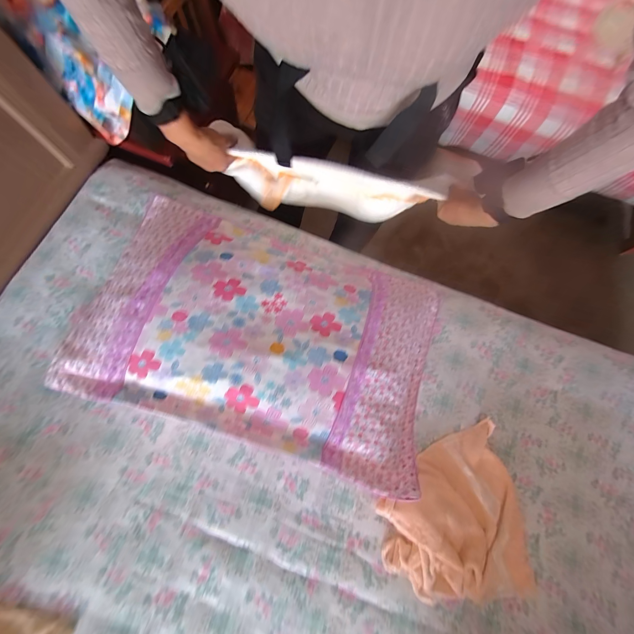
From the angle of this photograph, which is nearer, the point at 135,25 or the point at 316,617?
the point at 135,25

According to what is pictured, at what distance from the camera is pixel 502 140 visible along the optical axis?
1043 millimetres

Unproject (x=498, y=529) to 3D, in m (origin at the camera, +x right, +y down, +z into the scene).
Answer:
(0.340, 0.397, 0.503)

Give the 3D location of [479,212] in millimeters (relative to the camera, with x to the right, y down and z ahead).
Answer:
(262, -169, 433)

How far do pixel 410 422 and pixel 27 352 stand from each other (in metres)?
0.767

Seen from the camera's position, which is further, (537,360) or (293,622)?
(537,360)

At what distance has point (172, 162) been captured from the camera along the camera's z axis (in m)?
0.660

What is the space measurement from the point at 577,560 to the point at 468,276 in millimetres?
1086

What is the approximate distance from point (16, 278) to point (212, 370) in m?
0.497

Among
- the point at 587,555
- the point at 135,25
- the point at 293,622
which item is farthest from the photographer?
the point at 587,555

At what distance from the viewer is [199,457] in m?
0.524

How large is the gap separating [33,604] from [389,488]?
0.610 meters

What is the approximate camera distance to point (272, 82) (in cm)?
47.5

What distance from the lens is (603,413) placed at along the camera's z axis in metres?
0.594

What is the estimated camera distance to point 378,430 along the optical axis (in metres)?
0.471

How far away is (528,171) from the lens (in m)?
0.360

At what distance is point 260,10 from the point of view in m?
0.222

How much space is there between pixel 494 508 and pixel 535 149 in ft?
3.994

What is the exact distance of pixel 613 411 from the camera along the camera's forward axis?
1.964ft

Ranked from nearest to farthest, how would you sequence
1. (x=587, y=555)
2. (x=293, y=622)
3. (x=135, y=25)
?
(x=135, y=25) < (x=293, y=622) < (x=587, y=555)

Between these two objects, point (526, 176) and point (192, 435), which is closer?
point (526, 176)

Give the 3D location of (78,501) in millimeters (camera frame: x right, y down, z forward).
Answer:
(-430, 333, 484)

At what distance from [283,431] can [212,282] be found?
0.305 m
